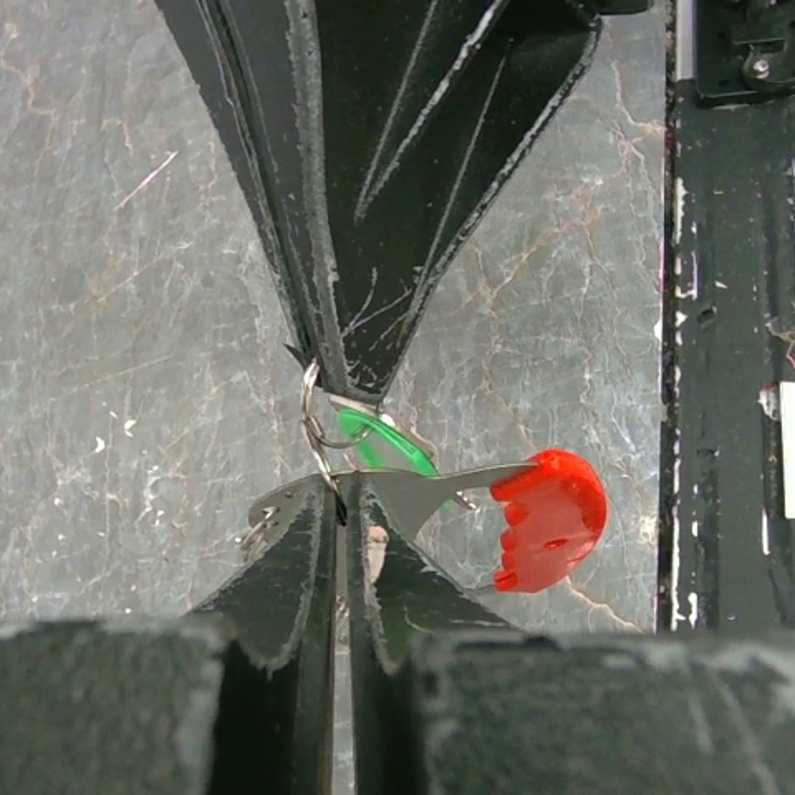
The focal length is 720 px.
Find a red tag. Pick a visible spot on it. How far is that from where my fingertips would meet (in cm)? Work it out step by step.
Where the fingertips would meet: pixel (343, 489), depth ≈ 14.9 cm
Red tag: pixel (554, 496), depth ≈ 17.6 cm
Forward = object depth - fingertip depth = 17.6 - 14.9 = 2.7 cm
Right of the fingertips ≈ 5.1 cm
Down from the fingertips ≈ 0.5 cm
Distance = √(forward² + right² + down²) = √(2.7² + 5.1² + 0.5²) = 5.8 cm
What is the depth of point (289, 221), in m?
0.119
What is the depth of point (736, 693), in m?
0.031
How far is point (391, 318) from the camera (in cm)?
13.6
